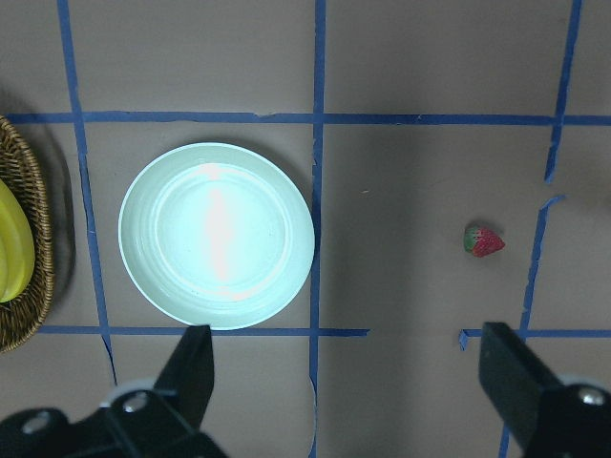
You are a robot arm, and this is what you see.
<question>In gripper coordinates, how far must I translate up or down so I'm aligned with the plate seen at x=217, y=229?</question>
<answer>Move 0.027m down.</answer>
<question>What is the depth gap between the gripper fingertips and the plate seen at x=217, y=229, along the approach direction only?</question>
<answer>Still 0.305m.</answer>
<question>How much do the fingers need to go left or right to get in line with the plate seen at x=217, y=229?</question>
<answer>That's 0.118m to the left.</answer>
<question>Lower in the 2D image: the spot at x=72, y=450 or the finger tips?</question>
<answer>In the 2D image, the spot at x=72, y=450 appears lower than the finger tips.</answer>
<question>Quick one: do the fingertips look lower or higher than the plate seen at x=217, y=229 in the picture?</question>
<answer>In the picture, the fingertips appear lower than the plate seen at x=217, y=229.</answer>
